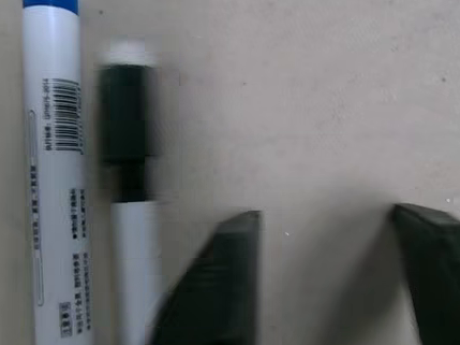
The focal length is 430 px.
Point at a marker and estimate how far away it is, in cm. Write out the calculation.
Position in the image: (57, 192)
Endpoints: (29, 206), (86, 203)
Span in the image = sqrt((86 - 29)**2 + (206 - 203)**2) = 57 px
Real span ~ 1.3 cm
Distance from the camera = focal length * real span / span in the image = 430 * 1.3 / 57 = 9.8 cm
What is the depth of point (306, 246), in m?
0.108
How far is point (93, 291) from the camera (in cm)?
10.6
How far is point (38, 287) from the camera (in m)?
0.099
